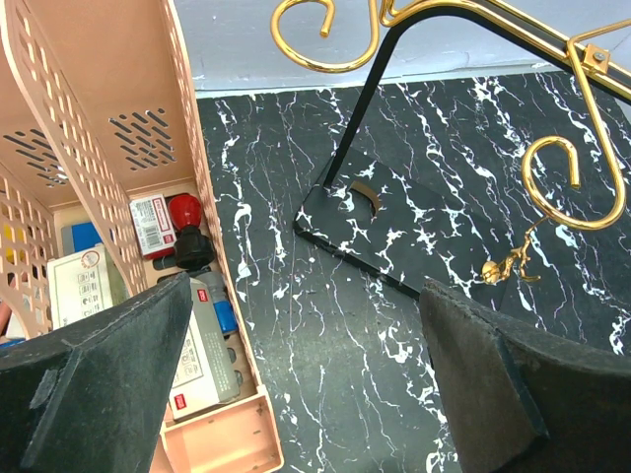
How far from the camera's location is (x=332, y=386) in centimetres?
40.4

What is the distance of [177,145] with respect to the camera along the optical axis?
0.389 metres

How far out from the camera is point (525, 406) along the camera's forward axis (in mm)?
75

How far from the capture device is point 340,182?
482mm

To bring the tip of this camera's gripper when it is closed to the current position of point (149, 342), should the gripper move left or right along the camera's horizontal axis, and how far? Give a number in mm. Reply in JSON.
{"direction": "left", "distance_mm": 44}

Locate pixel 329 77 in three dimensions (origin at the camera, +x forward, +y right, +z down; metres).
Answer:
(0.571, 0.032, -0.239)

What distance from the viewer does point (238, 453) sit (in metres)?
0.363

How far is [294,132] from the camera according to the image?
52.5cm

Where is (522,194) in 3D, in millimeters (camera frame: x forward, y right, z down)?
(546, 304, -63)

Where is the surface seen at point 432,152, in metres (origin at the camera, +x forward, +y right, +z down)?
(0.550, 0.177, -0.124)

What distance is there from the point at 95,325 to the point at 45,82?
201 millimetres

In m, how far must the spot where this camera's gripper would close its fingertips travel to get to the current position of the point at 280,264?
0.300

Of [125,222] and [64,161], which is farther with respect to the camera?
[125,222]

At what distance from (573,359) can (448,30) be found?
621mm

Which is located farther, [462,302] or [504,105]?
[504,105]

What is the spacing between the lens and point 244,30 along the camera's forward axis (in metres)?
0.484

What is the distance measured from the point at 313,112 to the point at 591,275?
17.16 inches

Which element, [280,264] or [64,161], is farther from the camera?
[280,264]

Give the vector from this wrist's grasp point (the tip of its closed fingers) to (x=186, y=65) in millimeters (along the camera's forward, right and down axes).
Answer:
(61, -65, -114)

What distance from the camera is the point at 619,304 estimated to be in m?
0.499

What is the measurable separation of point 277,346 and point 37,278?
0.766 feet

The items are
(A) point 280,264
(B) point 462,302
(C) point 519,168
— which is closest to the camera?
(B) point 462,302

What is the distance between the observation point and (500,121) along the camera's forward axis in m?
0.596

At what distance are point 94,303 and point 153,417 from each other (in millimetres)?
273

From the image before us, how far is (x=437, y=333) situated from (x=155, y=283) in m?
0.351

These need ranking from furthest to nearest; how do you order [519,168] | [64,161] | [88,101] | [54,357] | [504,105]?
[504,105], [519,168], [88,101], [64,161], [54,357]

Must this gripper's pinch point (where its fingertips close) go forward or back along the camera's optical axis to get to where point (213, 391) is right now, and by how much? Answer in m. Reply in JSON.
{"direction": "forward", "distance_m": 0.177}
